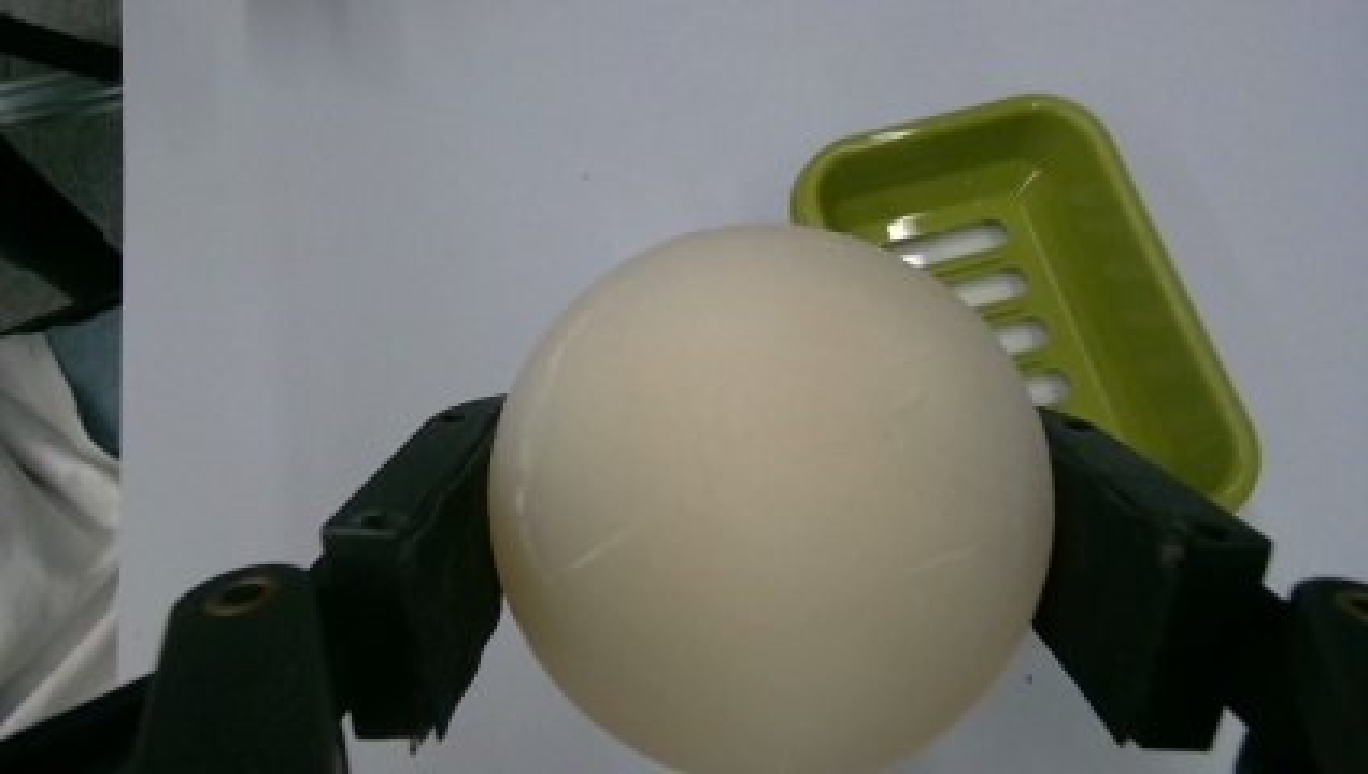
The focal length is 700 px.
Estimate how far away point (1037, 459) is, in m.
0.081
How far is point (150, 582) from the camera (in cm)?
21.9
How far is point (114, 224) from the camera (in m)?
1.039
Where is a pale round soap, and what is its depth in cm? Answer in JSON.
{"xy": [772, 507], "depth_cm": 7.5}
